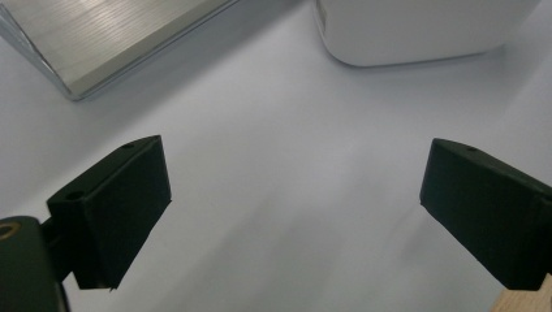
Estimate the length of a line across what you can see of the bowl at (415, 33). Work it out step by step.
Actual size ≈ 10.7 cm
Opposite edges: (320, 33), (509, 33)
Size in the image = 509 - 320 = 189 px
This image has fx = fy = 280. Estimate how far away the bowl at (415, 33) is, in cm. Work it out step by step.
Distance = focal length * actual size / size in the image = 280 * 10.7 / 189 = 15.9 cm
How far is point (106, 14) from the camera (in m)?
0.21
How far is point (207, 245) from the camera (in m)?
0.13
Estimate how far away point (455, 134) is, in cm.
15.2
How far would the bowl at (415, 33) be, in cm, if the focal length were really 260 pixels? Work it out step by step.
Distance = focal length * actual size / size in the image = 260 * 10.7 / 189 = 14.7 cm
